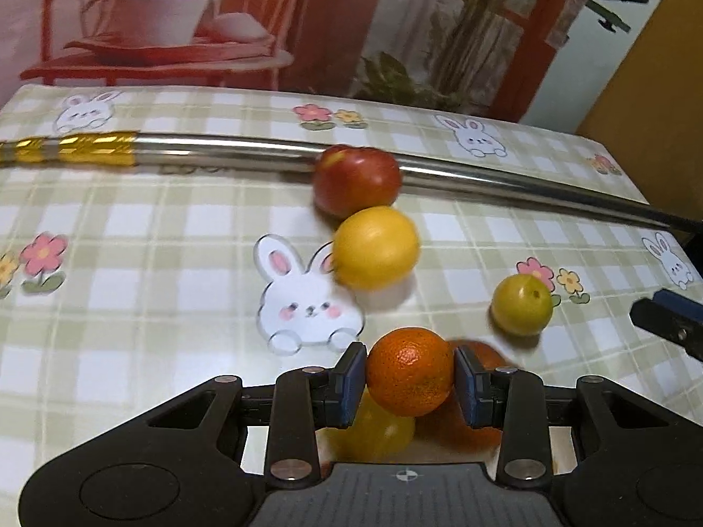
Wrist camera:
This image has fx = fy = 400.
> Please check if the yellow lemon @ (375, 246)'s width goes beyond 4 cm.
yes
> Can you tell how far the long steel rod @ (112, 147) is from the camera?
25.3 cm
